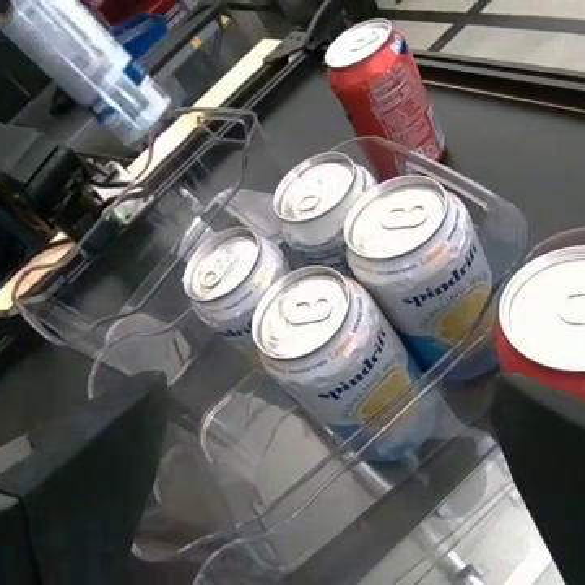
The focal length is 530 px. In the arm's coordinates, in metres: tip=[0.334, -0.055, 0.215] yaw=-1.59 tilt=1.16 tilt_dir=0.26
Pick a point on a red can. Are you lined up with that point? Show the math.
Red can: pixel (379, 88)
Spot straight below the gripper: below the image
Error right in the image ≈ 0.001 m
Error up in the image ≈ 0.319 m
Image right, in the arm's axes = (cos(yaw), sin(yaw)) = (cos(-1.59), sin(-1.59)) = (-0.019, -1.000)
Image up, in the arm's axes = (-sin(yaw), cos(yaw)) = (1.000, -0.019)
Move = error right × image right + error up × image up = 0.001 × (-0.019, -1.000) + 0.319 × (1.000, -0.019) = (0.319, -0.007) m
Goal = tip + move = (0.334, -0.055) + (0.319, -0.007) = (0.653, -0.062) m
Length of the move = √(0.319² + (-0.007)²) = 0.319 m
Lined up (within 0.02 m)? 0.319 ≥ 0.02, so no
